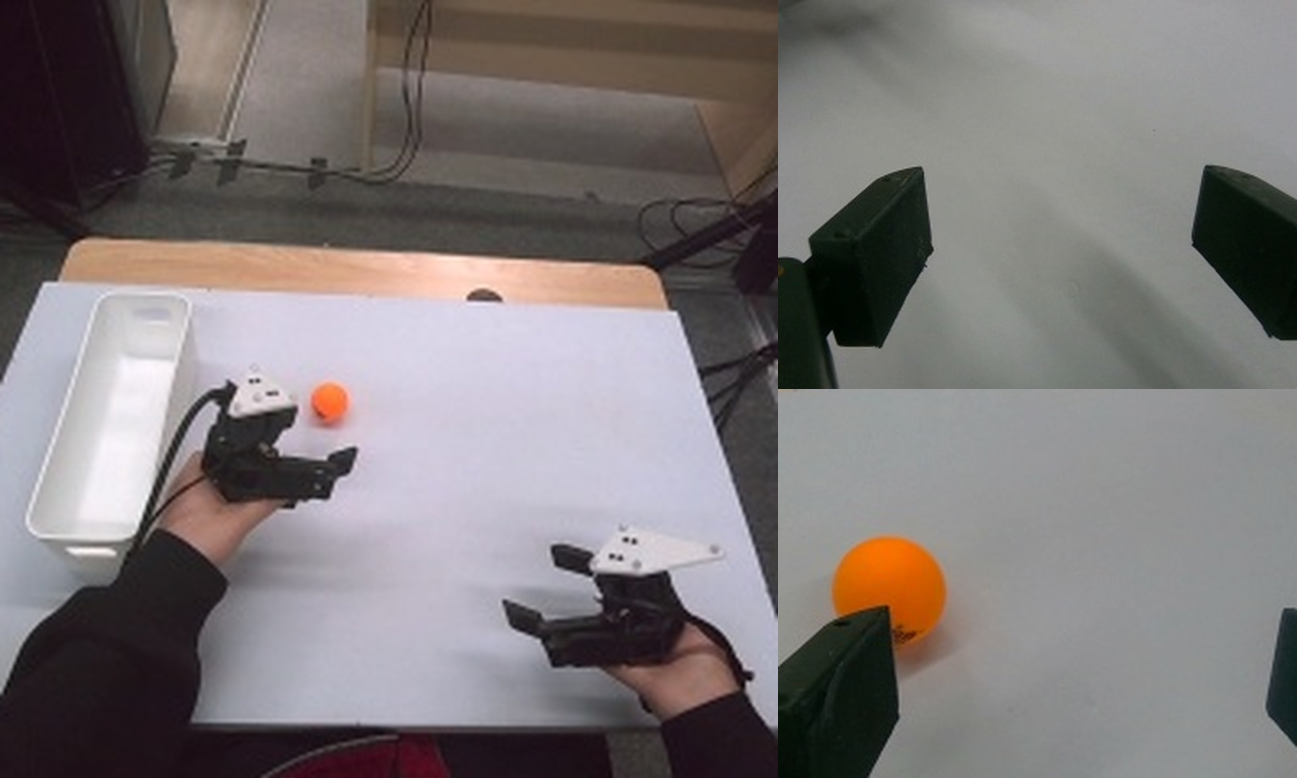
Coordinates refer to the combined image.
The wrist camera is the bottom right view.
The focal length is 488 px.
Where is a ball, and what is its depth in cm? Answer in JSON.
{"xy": [888, 589], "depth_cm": 16.4}
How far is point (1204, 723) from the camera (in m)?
0.189
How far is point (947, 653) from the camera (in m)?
0.191
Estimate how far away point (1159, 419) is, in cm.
31.7
